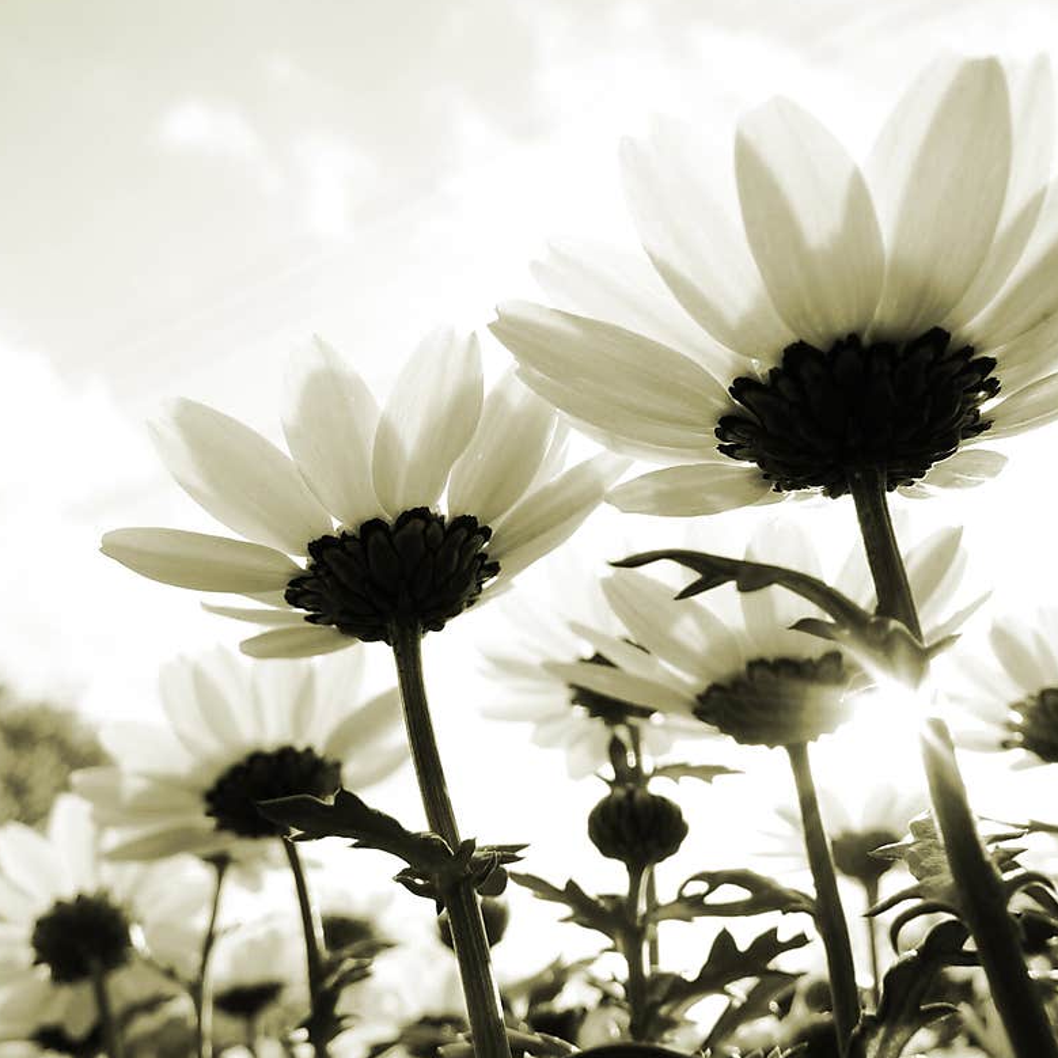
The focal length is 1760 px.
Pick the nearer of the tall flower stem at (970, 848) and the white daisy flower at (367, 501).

the tall flower stem

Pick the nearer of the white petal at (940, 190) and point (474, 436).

the white petal at (940, 190)

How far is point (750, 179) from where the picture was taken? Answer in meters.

0.127m

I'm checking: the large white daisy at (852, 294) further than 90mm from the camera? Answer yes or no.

yes

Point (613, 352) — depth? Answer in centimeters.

13.3cm

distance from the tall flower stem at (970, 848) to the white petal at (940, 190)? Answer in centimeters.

4.7cm

